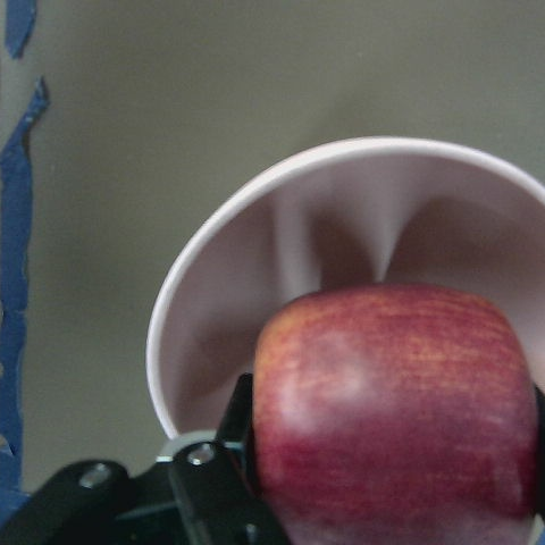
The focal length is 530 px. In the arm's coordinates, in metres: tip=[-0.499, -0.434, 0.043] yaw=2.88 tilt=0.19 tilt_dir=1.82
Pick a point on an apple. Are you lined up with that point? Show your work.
Apple: pixel (393, 410)
Going straight down, the gripper lands at: (383, 399)
Gap right in the picture ~ -0.003 m
Gap up in the picture ~ 0.023 m (measured in the arm's xy plane; from this camera angle, the point appears below the landing spot)
Picture right, in the arm's axes = (cos(yaw), sin(yaw)) = (cos(2.88), sin(2.88)) = (-0.966, 0.259)
Picture up, in the arm's axes = (-sin(yaw), cos(yaw)) = (-0.259, -0.966)
Move = gap right * picture right + gap up * picture up = -0.003 * (-0.966, 0.259) + 0.023 * (-0.259, -0.966) = (-0.003, -0.023) m
New position = tip + move = (-0.499, -0.434) + (-0.003, -0.023) = (-0.502, -0.457) m
Length of the move = sqrt((-0.003)**2 + (-0.023)**2) = 0.023 m
Lined up (within 0.02 m)? 0.023 >= 0.02, so no
